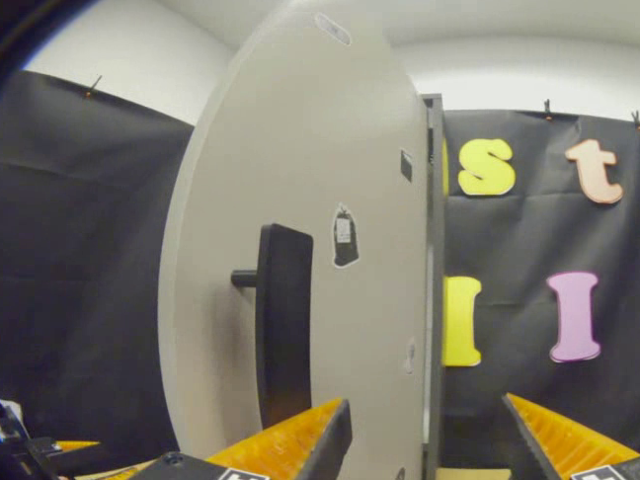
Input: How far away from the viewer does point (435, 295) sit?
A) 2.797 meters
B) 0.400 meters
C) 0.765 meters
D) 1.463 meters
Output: B
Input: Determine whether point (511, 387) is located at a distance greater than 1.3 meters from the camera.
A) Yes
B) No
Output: B
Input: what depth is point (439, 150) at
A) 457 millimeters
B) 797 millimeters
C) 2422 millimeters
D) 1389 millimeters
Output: A
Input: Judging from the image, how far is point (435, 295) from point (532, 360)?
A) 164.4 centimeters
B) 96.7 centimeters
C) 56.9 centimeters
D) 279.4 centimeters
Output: C
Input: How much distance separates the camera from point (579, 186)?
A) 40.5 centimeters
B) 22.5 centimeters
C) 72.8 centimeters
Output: C
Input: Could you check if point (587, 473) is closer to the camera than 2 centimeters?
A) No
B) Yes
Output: A
